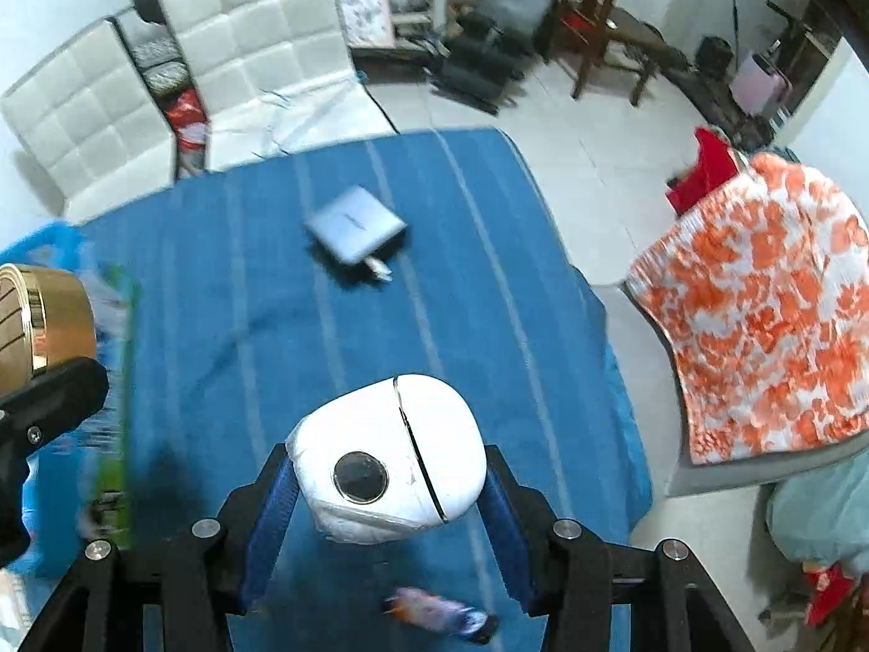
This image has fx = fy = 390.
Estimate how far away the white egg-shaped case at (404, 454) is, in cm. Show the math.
Physical size ≈ 5.2 cm
Opposite edges: (301, 493), (479, 427)
Size in the image = √((479 - 301)² + (493 - 427)²) = 190 px
Depth = focal length · physical size / size in the image = 390 · 5.2 / 190 = 10.7 cm
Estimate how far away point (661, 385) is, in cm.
53.2
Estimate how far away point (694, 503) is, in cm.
84.7
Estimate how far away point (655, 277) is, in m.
0.515
